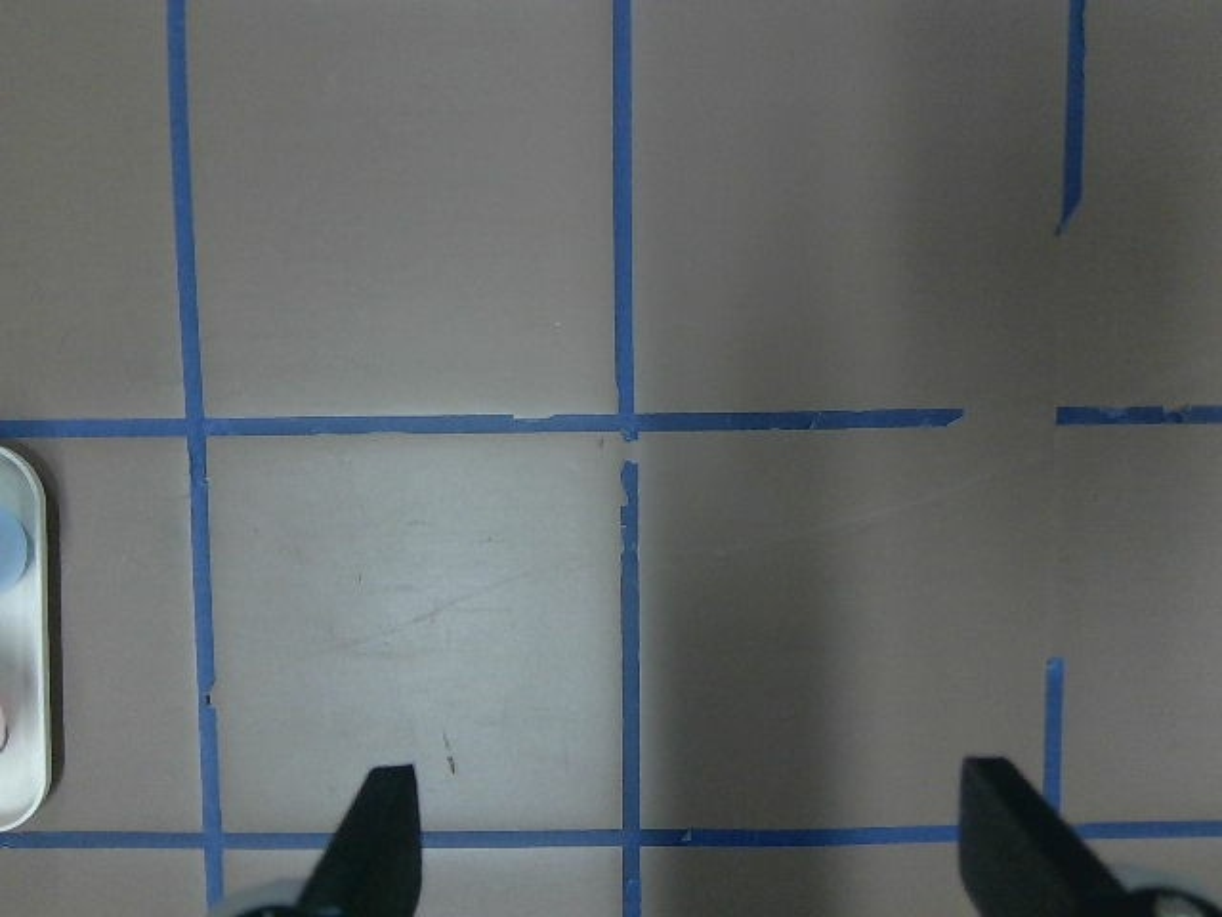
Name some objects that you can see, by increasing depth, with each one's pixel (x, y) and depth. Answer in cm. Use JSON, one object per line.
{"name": "light blue round object", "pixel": [14, 541], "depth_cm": 48.6}
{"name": "white tray", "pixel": [25, 763], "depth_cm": 50.0}

